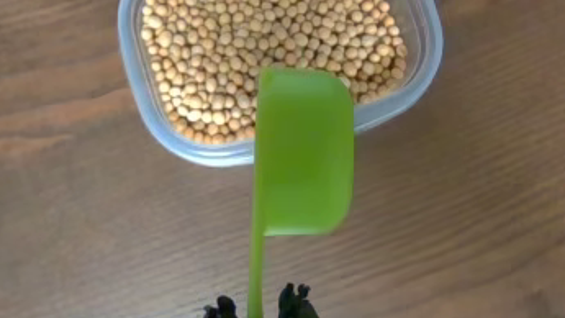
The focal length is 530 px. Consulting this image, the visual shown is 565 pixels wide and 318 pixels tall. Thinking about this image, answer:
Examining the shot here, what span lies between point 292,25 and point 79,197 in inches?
6.51

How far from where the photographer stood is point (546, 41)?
1.188 feet

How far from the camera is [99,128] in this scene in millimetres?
328

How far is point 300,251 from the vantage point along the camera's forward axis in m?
0.328

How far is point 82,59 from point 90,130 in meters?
0.047

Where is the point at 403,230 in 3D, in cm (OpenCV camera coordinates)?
(7.4, 4.4, 33.6)

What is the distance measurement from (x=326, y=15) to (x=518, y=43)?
0.145 m

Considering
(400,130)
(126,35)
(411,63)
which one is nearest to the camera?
(126,35)

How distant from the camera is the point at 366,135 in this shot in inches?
13.49

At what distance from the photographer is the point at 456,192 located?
0.342 metres

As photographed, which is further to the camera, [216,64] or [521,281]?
[521,281]

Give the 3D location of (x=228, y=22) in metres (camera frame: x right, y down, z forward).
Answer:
(-0.030, -0.075, 0.291)

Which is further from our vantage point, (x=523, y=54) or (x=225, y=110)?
(x=523, y=54)

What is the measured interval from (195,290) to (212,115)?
11.2 cm

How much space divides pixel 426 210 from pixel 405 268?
0.125 ft

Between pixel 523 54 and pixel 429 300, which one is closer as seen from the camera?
pixel 429 300

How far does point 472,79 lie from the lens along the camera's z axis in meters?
0.354

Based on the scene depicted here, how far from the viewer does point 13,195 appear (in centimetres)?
31.7

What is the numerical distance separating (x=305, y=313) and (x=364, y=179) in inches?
10.13

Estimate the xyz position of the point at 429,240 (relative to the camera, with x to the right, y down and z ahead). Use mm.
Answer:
(91, 50, 336)

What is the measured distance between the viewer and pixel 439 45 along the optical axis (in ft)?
0.902

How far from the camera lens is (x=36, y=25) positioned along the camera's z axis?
0.334 meters

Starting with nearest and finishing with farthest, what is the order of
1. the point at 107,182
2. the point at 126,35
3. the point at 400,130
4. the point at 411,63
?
the point at 126,35, the point at 411,63, the point at 107,182, the point at 400,130
